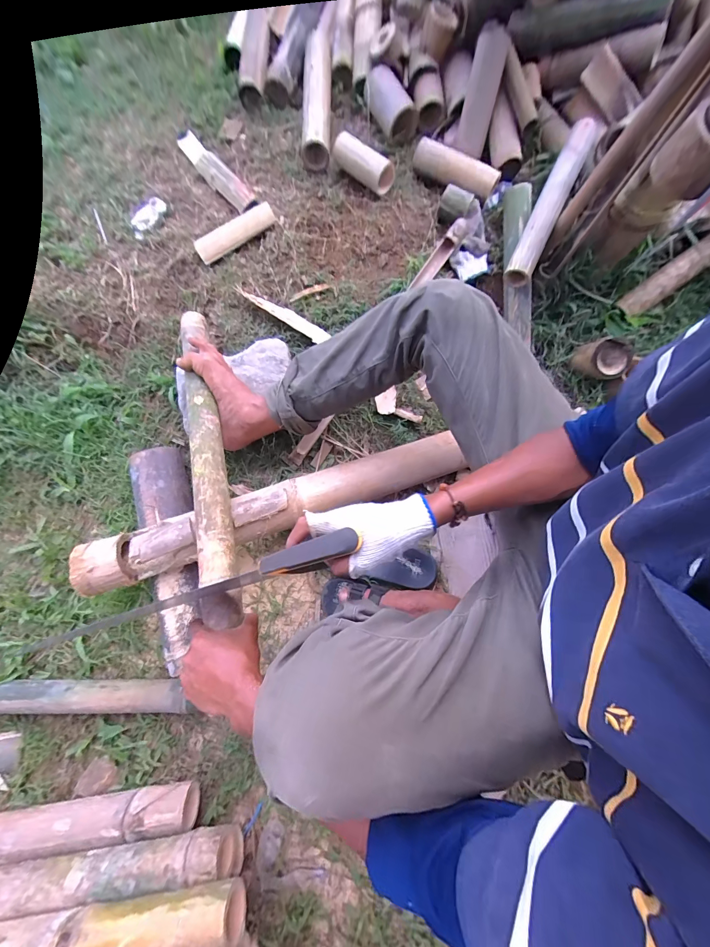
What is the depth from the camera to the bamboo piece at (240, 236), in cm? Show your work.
Edge pixels: (198, 255), (272, 211)
Actual size across the line of sight ~ 20.5 cm
Size in pixels = sqrt((272 - 198)**2 + (255 - 211)**2) = 86 px
Focal length ~ 330 px
Distance = focal length * actual size / size in pixels = 330 * 20.5 / 86 = 78.7 cm
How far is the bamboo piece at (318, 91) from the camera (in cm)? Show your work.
Edge pixels: (319, 29), (314, 172)
Actual size across the line of sight ~ 36.2 cm
Size in pixels = sqrt((319 - 314)**2 + (172 - 29)**2) = 143 px
Distance = focal length * actual size / size in pixels = 330 * 36.2 / 143 = 83.5 cm
